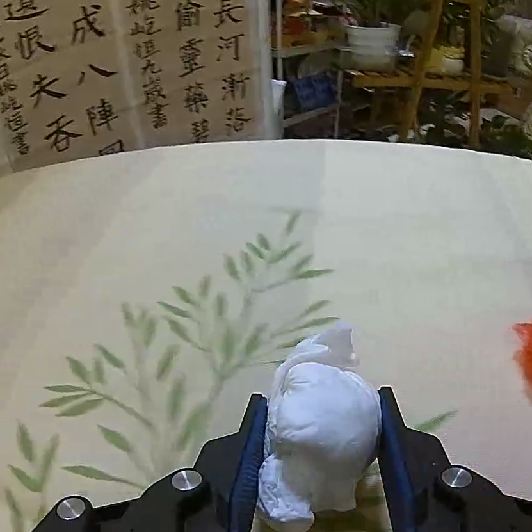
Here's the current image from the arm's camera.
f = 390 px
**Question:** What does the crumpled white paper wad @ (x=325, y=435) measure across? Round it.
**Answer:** approx. 3 cm

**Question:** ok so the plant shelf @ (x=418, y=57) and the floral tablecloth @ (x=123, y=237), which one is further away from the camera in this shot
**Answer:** the plant shelf

